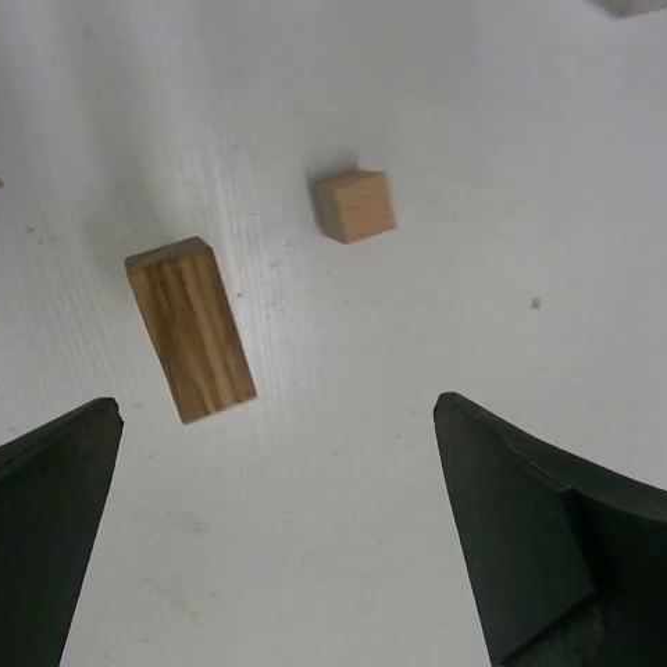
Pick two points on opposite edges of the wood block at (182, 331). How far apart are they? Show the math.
True size ~ 2.8 cm
Opposite edges: (153, 341), (231, 315)
Size in pixels = sqrt((231 - 153)**2 + (341 - 315)**2) = 82 px
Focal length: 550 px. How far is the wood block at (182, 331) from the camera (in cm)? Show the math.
Distance = focal length * true size / size in pixels = 550 * 2.8 / 82 = 18.8 cm
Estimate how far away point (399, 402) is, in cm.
35.8
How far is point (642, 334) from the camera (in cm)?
40.9
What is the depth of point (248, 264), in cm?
29.7
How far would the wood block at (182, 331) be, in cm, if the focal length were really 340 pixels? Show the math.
Distance = focal length * true size / size in pixels = 340 * 2.8 / 82 = 11.6 cm
